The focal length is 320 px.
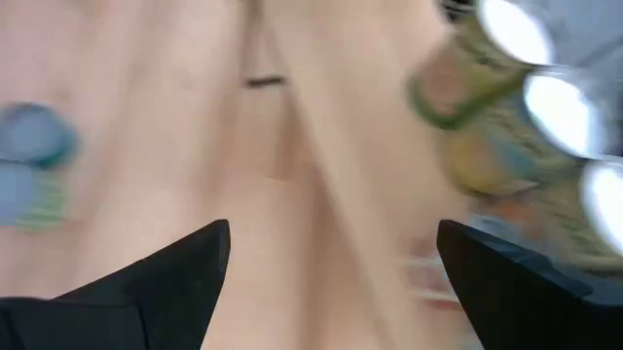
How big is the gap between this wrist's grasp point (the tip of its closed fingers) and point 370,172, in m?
0.17

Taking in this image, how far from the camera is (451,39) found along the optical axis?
245 mm

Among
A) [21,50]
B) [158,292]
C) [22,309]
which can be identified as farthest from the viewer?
[21,50]

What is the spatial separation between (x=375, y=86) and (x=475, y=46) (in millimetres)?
91

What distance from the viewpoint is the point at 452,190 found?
28.0 centimetres

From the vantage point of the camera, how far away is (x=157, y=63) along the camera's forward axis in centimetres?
40.6

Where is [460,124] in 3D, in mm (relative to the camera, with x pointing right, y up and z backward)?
(134, 46, -273)

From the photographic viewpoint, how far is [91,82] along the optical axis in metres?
0.38

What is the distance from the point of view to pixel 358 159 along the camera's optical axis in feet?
0.88

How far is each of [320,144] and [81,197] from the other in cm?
27.2

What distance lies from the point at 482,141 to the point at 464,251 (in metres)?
0.18

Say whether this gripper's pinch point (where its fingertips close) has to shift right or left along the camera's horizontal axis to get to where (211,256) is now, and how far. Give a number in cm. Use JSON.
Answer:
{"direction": "left", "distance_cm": 3.7}

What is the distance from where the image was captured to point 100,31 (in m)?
0.40

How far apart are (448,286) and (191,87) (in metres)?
0.37

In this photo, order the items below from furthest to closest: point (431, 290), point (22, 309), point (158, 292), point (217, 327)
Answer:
point (217, 327) → point (431, 290) → point (158, 292) → point (22, 309)

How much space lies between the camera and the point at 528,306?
0.225ft

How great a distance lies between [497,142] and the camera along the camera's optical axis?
0.752 feet

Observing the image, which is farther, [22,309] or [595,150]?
[595,150]

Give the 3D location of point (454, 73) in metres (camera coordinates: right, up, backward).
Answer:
(0.116, 0.083, -0.247)

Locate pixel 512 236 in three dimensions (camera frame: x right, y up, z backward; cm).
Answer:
(15.1, -4.3, -22.9)

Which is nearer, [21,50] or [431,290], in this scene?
[431,290]

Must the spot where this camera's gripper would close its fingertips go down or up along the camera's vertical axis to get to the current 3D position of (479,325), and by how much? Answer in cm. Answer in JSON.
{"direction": "down", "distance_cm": 2.2}

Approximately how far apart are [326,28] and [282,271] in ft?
0.87

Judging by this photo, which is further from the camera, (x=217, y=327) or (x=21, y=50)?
(x=21, y=50)

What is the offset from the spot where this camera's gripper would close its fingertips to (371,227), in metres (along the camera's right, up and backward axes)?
(0.041, -0.022, -0.144)

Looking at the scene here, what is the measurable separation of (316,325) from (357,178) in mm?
195

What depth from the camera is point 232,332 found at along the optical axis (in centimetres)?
33.4
